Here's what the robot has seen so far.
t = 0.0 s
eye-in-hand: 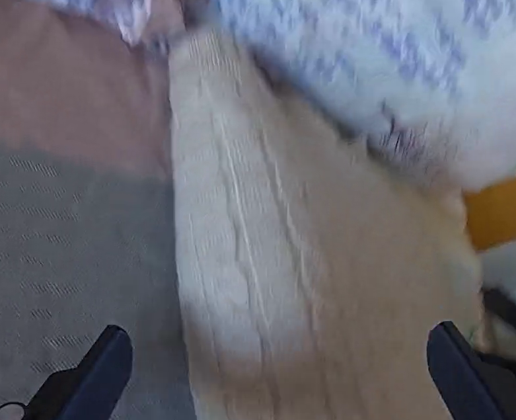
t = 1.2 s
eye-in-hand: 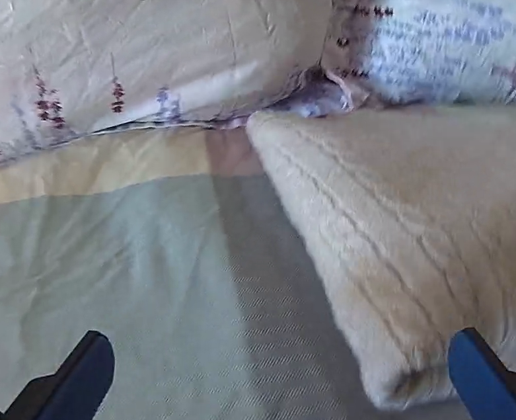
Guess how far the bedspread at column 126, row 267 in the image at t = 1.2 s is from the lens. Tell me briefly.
Estimated at 22.1 cm.
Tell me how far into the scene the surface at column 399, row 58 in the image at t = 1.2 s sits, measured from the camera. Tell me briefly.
Close to 36.7 cm.
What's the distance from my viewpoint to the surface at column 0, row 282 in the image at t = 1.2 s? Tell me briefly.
Maybe 21.1 cm.
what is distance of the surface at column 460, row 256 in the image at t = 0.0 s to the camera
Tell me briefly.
About 42.4 cm from the camera.
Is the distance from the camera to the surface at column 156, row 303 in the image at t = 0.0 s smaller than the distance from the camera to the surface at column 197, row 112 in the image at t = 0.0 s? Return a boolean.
True
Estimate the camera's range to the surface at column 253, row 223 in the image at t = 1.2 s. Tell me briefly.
It's 25.1 cm away.
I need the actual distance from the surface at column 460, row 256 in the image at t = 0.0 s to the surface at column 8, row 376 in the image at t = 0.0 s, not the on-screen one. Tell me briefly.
Roughly 45.0 cm in a straight line.
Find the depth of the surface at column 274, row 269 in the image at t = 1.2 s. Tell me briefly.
Estimated at 22.1 cm.
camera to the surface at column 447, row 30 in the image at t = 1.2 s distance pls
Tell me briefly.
Maybe 34.0 cm.
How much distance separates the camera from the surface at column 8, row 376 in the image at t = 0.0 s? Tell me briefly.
That's 8.7 cm.
